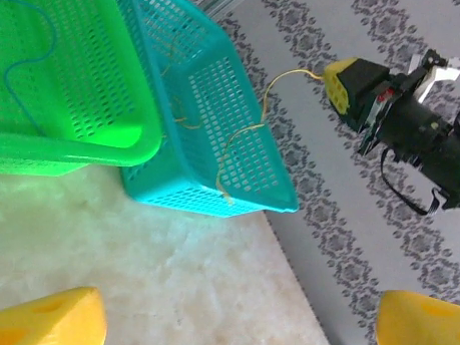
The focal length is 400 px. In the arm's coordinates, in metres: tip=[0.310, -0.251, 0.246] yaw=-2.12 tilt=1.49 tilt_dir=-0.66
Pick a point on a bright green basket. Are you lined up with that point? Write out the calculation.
Bright green basket: pixel (87, 95)
Spot straight below the gripper: below the picture
Gap right in the picture ≈ -0.028 m
Gap up in the picture ≈ 0.303 m
Picture right, in the arm's axes = (cos(yaw), sin(yaw)) = (cos(-2.12), sin(-2.12)) = (-0.522, -0.853)
Picture up, in the arm's axes = (-sin(yaw), cos(yaw)) = (0.853, -0.522)
Move = gap right × picture right + gap up × picture up = -0.028 × (-0.522, -0.853) + 0.303 × (0.853, -0.522) = (0.273, -0.134) m
Target = tip + move = (0.310, -0.251) + (0.273, -0.134) = (0.583, -0.385) m
Distance to move = √(0.273² + (-0.134)²) = 0.304 m
Lined up (within 0.02 m)? 0.304 ≥ 0.02, so no
